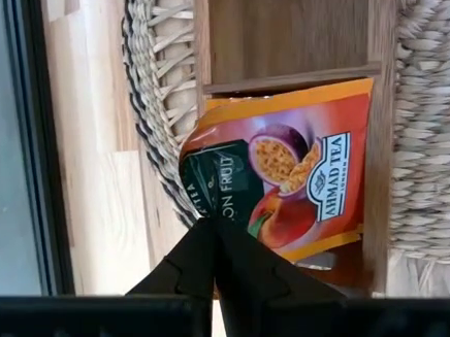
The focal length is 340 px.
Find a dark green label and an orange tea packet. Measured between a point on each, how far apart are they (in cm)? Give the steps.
Dark green label: pixel (222, 182), depth: about 10.3 cm
Orange tea packet: pixel (272, 150), depth: about 10.5 cm
Gap across the image: about 1.9 cm
Depth gap = 10.5 - 10.3 = 0.2 cm
Straight-line distance = sqrt(gap across the image^2 + depth gap^2) = sqrt(1.9^2 + 0.2^2) = 1.9 cm
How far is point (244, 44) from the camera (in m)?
0.176
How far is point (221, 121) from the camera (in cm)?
9.9
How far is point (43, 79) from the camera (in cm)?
29.4
